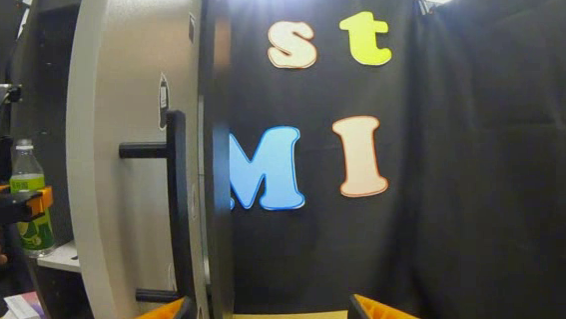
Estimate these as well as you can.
[request] Tell me which of the spot at pixel 380,39 and the spot at pixel 269,278 is more distant from the lens.
[reply] spot at pixel 380,39
[request] What distance is the spot at pixel 357,191 from the camera at (mm)?
[reply] 985
[request] Judging from the image, how far is the spot at pixel 401,144 from the spot at pixel 356,154 (mm)?
[reply] 166
